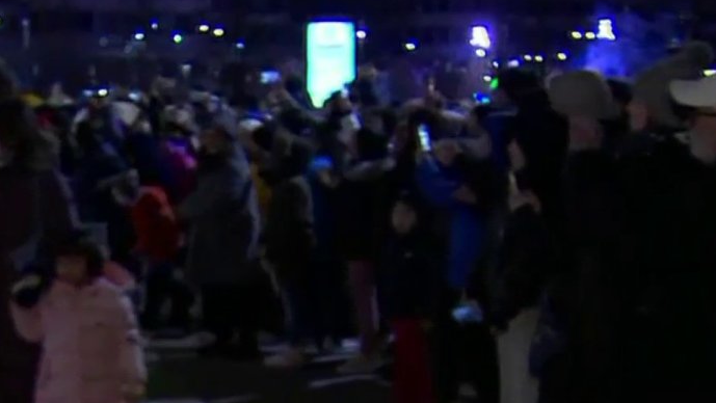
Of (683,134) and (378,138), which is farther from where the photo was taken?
(378,138)

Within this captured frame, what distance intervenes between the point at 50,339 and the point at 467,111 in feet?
19.2

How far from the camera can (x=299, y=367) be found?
11.8 m

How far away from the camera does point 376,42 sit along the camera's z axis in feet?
246

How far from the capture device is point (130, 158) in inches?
550

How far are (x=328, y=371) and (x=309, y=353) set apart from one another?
2.35 ft

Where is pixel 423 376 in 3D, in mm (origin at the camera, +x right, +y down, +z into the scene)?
(434, 1158, 9775)

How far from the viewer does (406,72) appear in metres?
34.7

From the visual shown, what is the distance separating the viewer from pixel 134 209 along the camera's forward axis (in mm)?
13142

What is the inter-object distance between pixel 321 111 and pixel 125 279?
23.5ft

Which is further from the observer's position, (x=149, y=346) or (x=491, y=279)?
(x=149, y=346)

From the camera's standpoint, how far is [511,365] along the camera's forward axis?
797 centimetres

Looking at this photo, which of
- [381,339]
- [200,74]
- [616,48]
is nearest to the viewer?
[381,339]

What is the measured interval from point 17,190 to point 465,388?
169 inches

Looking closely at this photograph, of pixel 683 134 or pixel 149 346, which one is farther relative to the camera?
pixel 149 346

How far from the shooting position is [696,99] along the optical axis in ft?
13.4

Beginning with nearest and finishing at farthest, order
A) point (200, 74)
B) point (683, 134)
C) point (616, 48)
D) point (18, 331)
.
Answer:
point (683, 134), point (18, 331), point (616, 48), point (200, 74)

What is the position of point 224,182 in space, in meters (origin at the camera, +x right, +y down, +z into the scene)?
(-1.08, -0.16, 12.07)

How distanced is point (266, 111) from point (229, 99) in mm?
9403

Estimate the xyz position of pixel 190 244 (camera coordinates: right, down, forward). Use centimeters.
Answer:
(-140, 36, 1251)

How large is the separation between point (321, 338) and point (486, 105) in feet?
9.48

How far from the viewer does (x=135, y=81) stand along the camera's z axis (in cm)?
8065

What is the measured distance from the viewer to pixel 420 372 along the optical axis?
9760 mm
